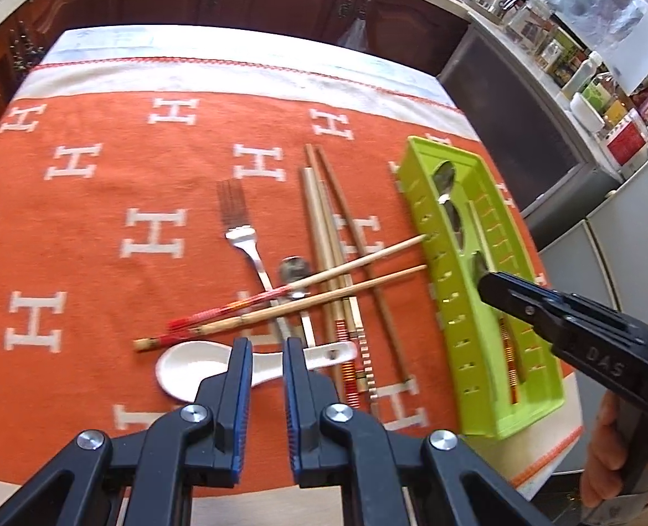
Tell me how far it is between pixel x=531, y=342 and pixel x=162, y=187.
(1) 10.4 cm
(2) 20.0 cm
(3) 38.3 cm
3
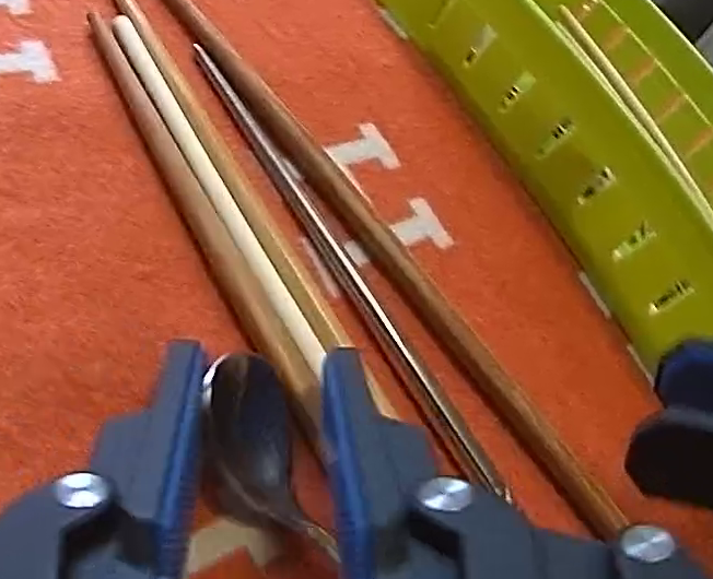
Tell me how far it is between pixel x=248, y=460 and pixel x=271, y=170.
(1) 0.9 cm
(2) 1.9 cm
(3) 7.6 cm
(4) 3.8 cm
3
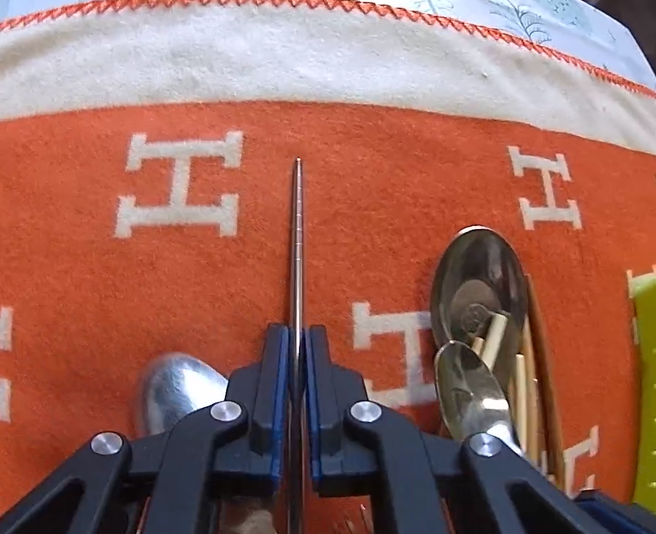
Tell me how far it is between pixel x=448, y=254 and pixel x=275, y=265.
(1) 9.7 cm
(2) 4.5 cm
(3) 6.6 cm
3
